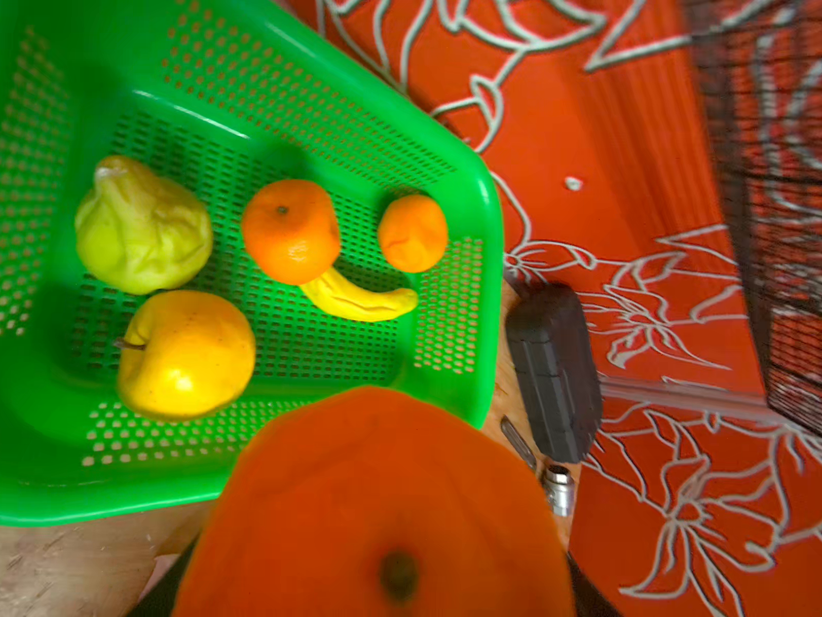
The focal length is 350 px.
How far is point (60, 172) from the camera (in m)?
0.203
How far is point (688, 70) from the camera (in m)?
0.270
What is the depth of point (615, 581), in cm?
64.7
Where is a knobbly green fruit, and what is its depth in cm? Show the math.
Pixel: (142, 221)
Opposite edges: (118, 288), (167, 179)
Apparent size = sqrt((167 - 118)^2 + (288 - 179)^2) = 120 px
Real size ≈ 6.5 cm
Depth = focal length * real size / apparent size = 350 * 6.5 / 120 = 19.0 cm
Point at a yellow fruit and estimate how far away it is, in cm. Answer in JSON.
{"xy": [190, 348], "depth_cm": 19.1}
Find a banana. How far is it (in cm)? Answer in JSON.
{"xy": [334, 294], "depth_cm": 30.1}
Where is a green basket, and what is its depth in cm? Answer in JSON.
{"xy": [207, 88], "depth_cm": 24.9}
